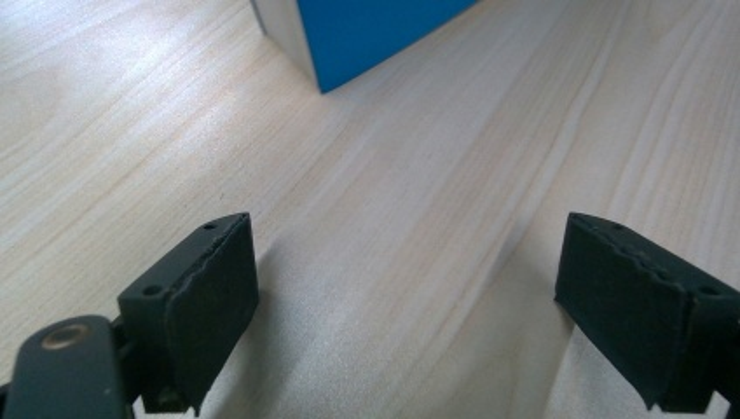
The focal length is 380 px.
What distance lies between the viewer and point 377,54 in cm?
14.6

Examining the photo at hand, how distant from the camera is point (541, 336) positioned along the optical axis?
3.96 inches

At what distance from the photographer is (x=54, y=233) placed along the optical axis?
0.113 m

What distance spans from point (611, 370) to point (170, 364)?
102 millimetres

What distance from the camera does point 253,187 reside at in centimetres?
12.2

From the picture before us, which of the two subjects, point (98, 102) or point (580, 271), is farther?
point (98, 102)

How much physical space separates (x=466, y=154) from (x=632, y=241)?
6.4 centimetres

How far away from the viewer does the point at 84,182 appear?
0.399ft

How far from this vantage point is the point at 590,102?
14.1cm

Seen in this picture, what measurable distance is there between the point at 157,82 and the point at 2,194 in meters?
0.061

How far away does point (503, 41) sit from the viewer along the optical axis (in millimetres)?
156

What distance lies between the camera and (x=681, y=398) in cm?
6.2

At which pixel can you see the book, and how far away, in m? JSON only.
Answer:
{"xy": [367, 34], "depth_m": 0.137}

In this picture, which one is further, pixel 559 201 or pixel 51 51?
pixel 51 51

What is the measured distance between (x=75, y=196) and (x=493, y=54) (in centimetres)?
15.8

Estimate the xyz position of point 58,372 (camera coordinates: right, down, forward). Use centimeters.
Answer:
(-3.9, 2.1, 4.8)

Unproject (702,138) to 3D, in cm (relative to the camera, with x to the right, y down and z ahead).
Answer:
(11.8, -2.5, 13.3)

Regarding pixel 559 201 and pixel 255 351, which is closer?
pixel 255 351
